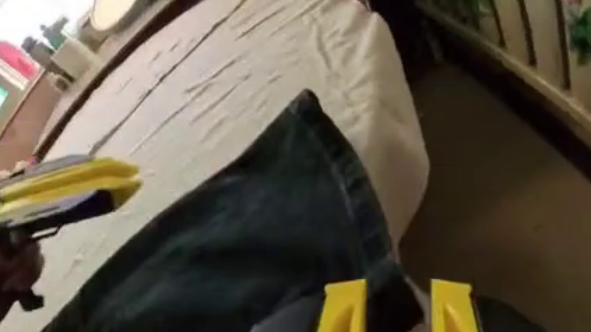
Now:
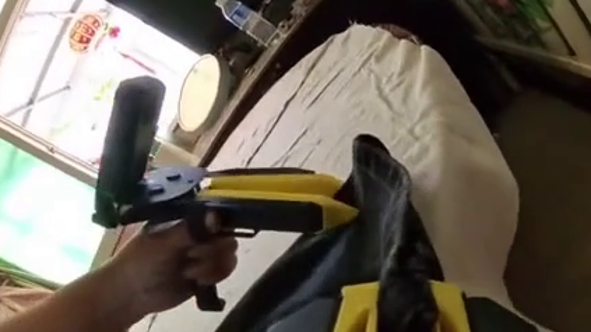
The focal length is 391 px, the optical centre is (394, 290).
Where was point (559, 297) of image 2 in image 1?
[435, 264]
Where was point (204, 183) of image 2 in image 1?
moved
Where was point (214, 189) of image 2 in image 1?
moved
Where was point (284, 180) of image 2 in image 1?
moved
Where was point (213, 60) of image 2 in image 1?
out of view
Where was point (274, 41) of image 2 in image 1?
out of view
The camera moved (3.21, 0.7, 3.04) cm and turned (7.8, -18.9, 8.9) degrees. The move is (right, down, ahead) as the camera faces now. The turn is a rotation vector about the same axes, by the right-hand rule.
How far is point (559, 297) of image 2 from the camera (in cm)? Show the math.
In image 1: (435, 264)
Lens distortion: too large to triangulate
Estimated depth ≈ 107.5 cm
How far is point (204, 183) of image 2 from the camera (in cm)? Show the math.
In image 1: it moved, so can't triangulate
Estimated depth ≈ 27.4 cm
